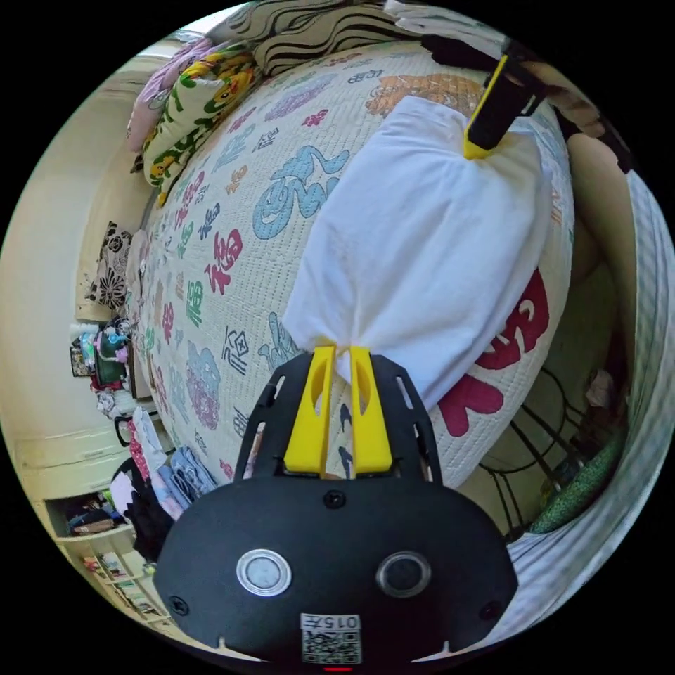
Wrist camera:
Is the point at (291,351) in excess of 0.3m from the lens? Answer: No
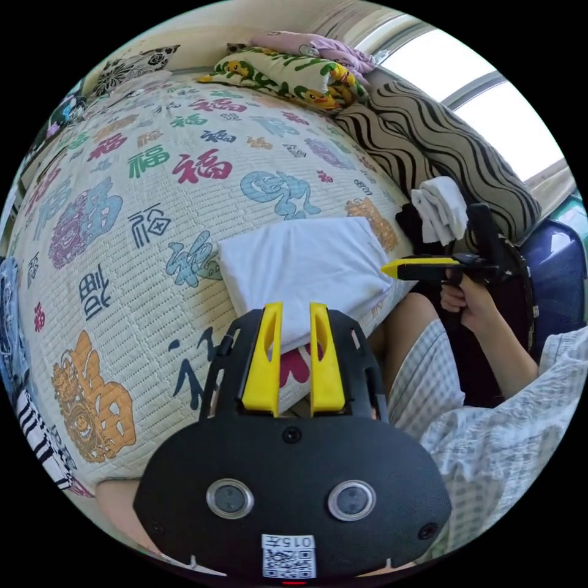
Is the point at (213,234) in excess of 0.4m from the lens? Answer: No
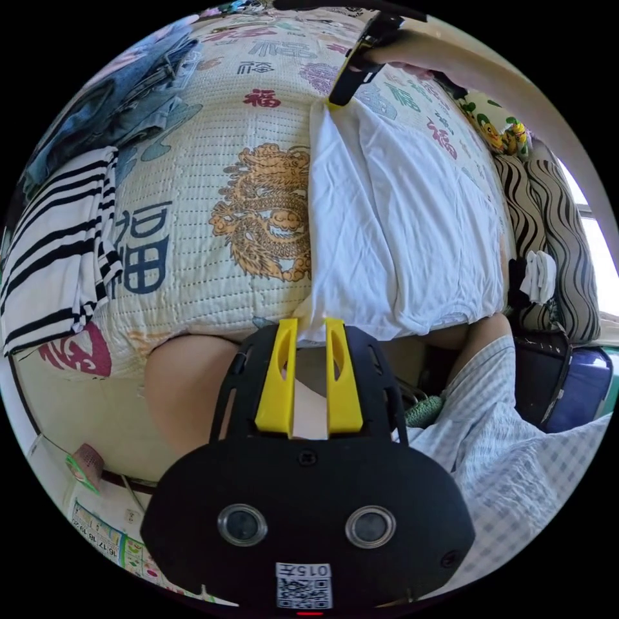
Is the point at (217,218) in excess of 0.05m from the lens? Answer: Yes
